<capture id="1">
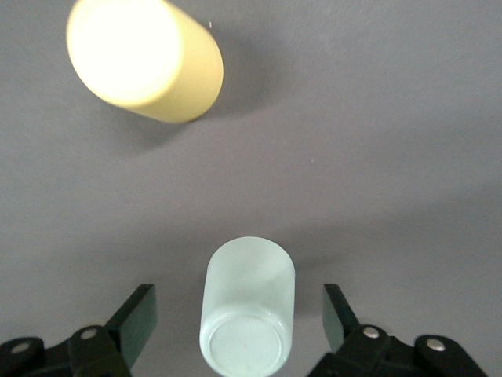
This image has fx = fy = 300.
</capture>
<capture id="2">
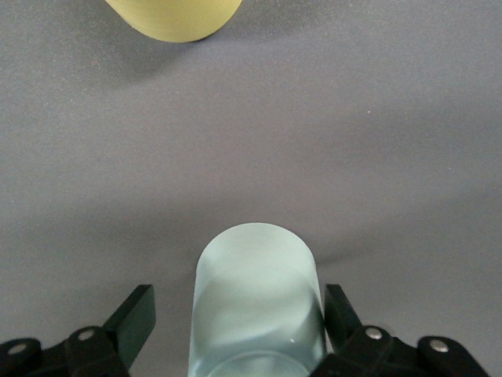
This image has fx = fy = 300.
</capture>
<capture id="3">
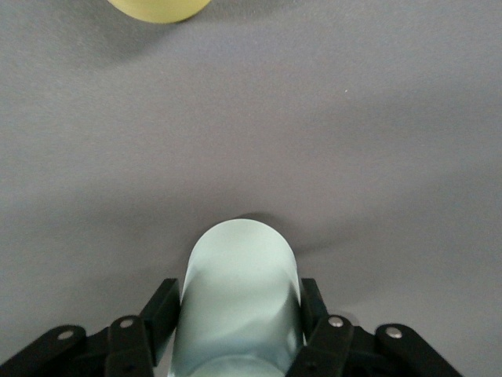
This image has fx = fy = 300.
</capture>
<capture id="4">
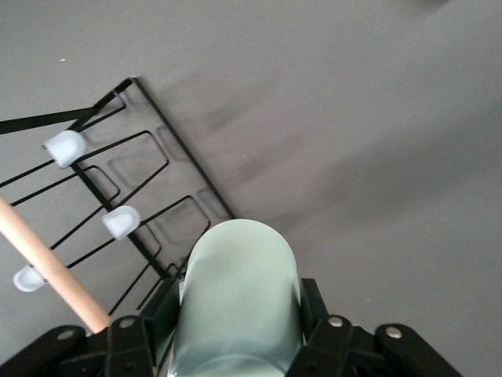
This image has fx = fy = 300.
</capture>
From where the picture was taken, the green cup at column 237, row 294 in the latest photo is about 5.2 inches away.
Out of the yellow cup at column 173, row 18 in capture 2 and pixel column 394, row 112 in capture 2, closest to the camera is the yellow cup at column 173, row 18 in capture 2.
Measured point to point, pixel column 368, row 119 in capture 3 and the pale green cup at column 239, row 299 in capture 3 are 5.1 inches apart.
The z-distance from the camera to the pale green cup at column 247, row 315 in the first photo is 6.8 inches.
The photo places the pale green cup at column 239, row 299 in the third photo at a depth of 5.3 inches.
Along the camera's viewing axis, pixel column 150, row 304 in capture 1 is 5.8 inches out.
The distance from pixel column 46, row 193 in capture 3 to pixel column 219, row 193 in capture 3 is 4.2 inches.
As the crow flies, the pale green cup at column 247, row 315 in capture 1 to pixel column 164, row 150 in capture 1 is 5.5 inches.
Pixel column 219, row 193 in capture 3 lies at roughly 7.6 inches from the camera.
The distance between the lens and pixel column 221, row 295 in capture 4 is 5.3 inches.
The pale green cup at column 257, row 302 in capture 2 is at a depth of 5.1 inches.
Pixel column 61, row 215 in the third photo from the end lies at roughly 7.1 inches from the camera.
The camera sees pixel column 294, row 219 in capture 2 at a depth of 7.3 inches.
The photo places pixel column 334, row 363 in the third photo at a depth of 3.3 inches.
